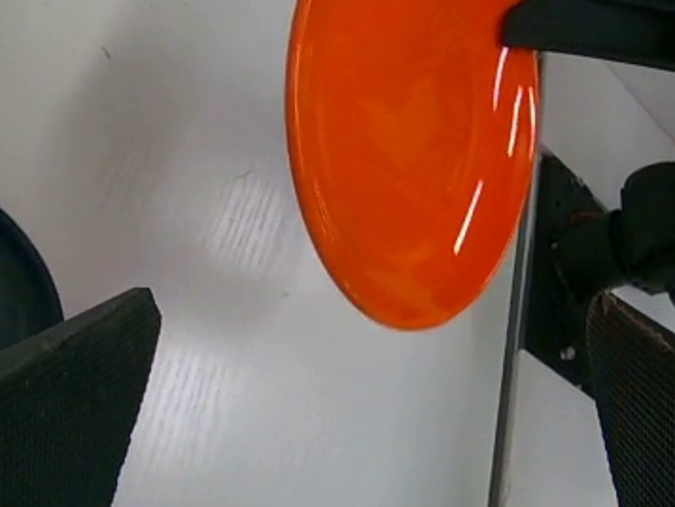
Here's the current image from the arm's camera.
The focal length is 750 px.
| the spot at pixel (x=483, y=458) range from camera (inches) | 19.7 |
| more distant of the spot at pixel (x=326, y=57) / the spot at pixel (x=231, y=50) | spot at pixel (x=231, y=50) |
| more distant of the spot at pixel (x=256, y=504) / the spot at pixel (x=473, y=252) | spot at pixel (x=256, y=504) |
| range to the spot at pixel (x=275, y=398) (inches) | 15.9 |
| the spot at pixel (x=312, y=381) depth (from camera) (inches) | 16.7 |
